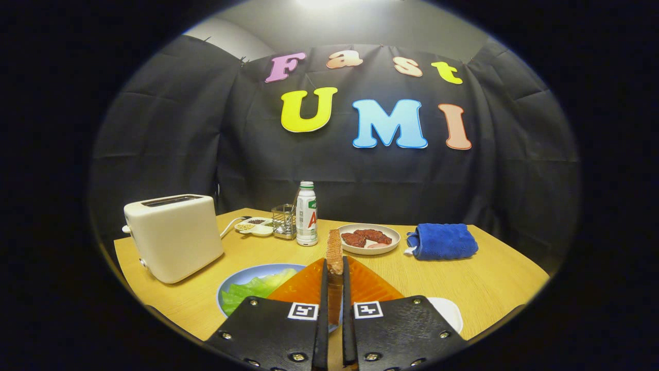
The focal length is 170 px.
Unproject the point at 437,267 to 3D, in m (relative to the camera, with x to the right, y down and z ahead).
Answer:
(0.246, 0.218, 0.290)

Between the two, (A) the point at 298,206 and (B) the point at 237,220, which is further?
(B) the point at 237,220

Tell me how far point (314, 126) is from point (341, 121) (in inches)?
5.43

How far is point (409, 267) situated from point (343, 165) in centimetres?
55.1

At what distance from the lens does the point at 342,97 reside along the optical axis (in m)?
0.74

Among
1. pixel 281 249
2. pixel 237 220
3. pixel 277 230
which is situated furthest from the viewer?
pixel 237 220

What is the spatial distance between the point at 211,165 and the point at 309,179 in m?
0.65

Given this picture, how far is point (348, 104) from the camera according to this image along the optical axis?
28.75 inches

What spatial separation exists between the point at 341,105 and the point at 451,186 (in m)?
0.70

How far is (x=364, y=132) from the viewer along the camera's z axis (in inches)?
28.14

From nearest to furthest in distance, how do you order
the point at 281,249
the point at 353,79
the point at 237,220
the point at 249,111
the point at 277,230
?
the point at 281,249 < the point at 277,230 < the point at 237,220 < the point at 353,79 < the point at 249,111

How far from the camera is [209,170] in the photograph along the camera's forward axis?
800 millimetres

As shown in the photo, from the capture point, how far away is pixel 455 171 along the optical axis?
0.62 metres

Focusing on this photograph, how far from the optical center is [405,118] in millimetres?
660

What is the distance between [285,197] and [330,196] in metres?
0.23

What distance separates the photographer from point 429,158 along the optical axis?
2.121 feet

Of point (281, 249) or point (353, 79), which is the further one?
point (353, 79)

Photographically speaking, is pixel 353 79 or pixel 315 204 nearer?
pixel 315 204

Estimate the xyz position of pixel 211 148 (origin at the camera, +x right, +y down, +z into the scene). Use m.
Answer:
(-0.760, -0.276, 0.784)

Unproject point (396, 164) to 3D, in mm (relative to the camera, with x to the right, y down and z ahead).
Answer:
(269, -115, 684)

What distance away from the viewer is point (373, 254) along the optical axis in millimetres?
376

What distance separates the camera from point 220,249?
11.72 inches

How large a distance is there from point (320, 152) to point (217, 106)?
804 mm
